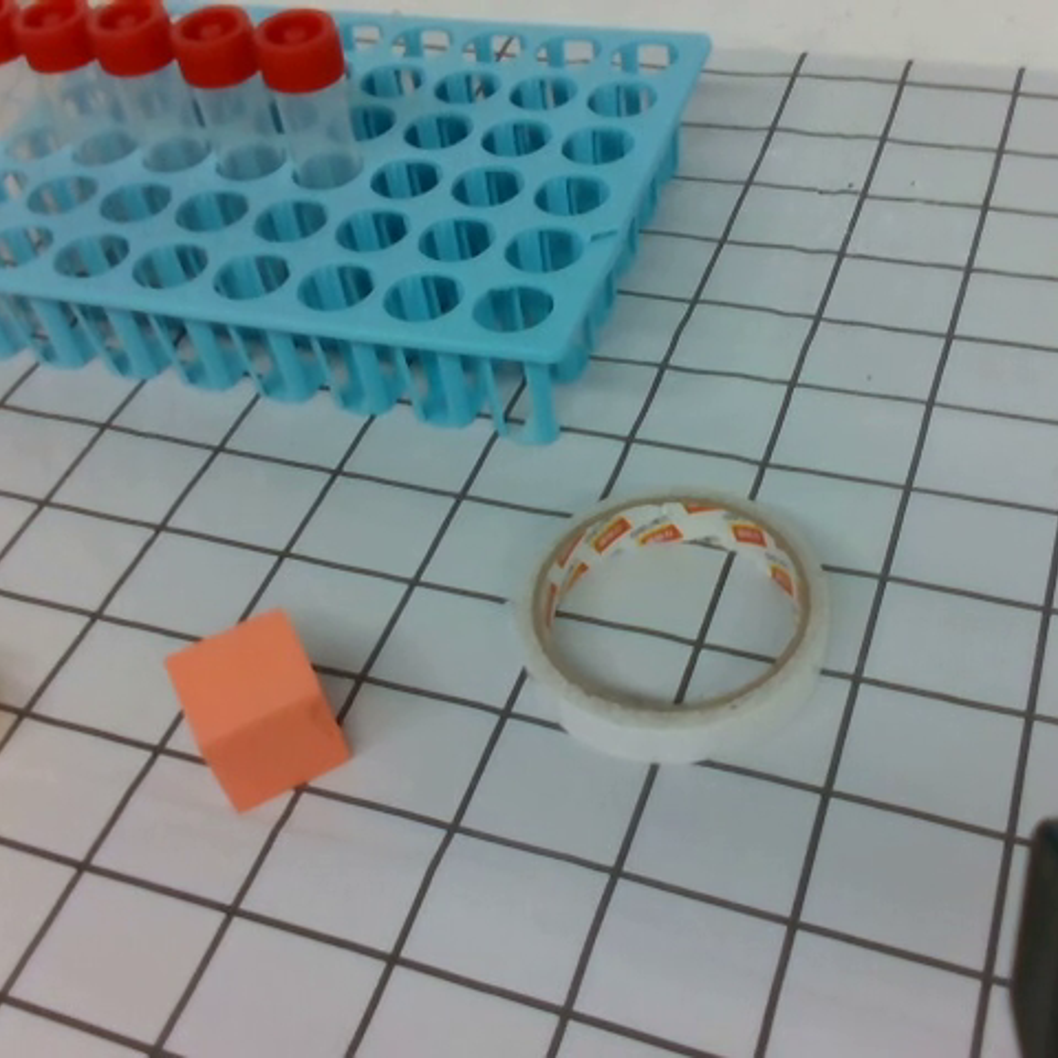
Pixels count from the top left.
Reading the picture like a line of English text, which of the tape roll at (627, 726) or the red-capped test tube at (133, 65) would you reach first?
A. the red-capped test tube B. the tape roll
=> A.
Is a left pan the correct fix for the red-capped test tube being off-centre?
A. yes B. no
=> A.
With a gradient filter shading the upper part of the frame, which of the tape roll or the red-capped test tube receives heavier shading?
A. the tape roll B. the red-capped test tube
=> B.
